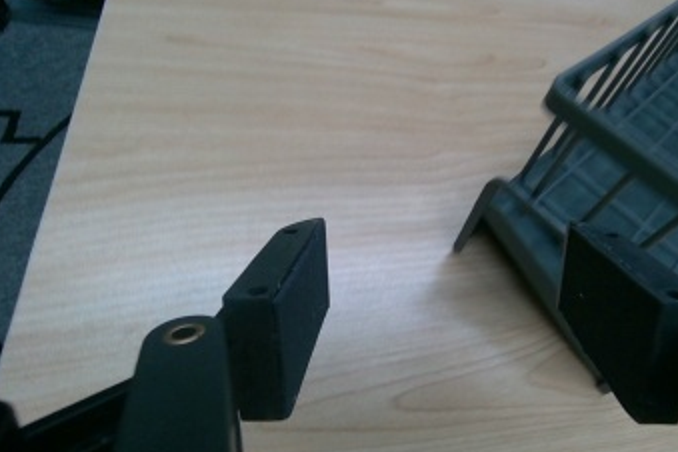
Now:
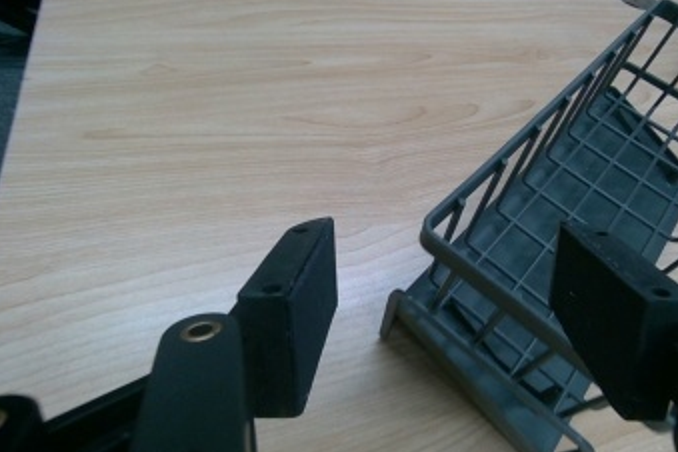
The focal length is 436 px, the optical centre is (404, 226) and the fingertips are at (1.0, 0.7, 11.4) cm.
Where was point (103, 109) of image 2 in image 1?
[184, 18]
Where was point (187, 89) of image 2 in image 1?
[264, 10]
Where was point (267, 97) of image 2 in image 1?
[341, 27]
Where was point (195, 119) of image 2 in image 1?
[272, 37]
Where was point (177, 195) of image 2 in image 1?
[255, 101]
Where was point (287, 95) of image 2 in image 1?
[360, 27]
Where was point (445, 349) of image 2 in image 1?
[534, 251]
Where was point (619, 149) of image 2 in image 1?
out of view
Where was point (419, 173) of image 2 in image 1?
[488, 111]
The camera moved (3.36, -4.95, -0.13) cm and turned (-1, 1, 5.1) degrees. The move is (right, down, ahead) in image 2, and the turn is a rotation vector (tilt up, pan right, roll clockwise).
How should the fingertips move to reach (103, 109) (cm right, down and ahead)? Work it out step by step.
In image 1: (184, 18)
Lens distortion: small
Corrected for the turn = (184, 18) rotated by (1, -1, -5.1) degrees = (154, 28)
Parallax in y = 28 − 109 = -81 px
Pixels from centre = 28 − 226 = -198 px
Depth = (focal length × move down − pixels from centre × move ahead) ÷ parallax = (436 × (-4.95) − (-198) × (-0.13)) ÷ (-81) = (-2158.2 − 25.74) ÷ (-81) = -2183.94 ÷ (-81) = 27.0 cm
Right of the camera ≈ -18.9 cm
Down from the camera ≈ -7.4 cm
From the fingertips = (right, down, depth) − fingertips = (-18.9, -7.4, 27.0) − (1.0, 0.7, 11.4) = (-19.9, -8.1, 15.6) cm
Is that point where the fingertips would close? no
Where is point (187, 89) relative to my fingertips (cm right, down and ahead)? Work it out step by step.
In image 1: (264, 10)
Lens distortion: small
Corrected for the turn = (264, 10) rotated by (1, -1, -5.1) degrees = (235, 13)
Parallax in y = 13 − 89 = -76 px
Pixels from centre = 13 − 226 = -213 px
Depth = (focal length × move down − pixels from centre × move ahead) ÷ parallax = (436 × (-4.95) − (-213) × (-0.13)) ÷ (-76) = (-2158.2 − 27.69) ÷ (-76) = -2185.89 ÷ (-76) = 28.8 cm
Right of the camera ≈ -14.5 cm
Down from the camera ≈ -9.2 cm
From the fingertips = (right, down, depth) − fingertips = (-14.5, -9.2, 28.8) − (1.0, 0.7, 11.4) = (-15.5, -9.9, 17.4) cm
Is that point where the fingertips would close? no
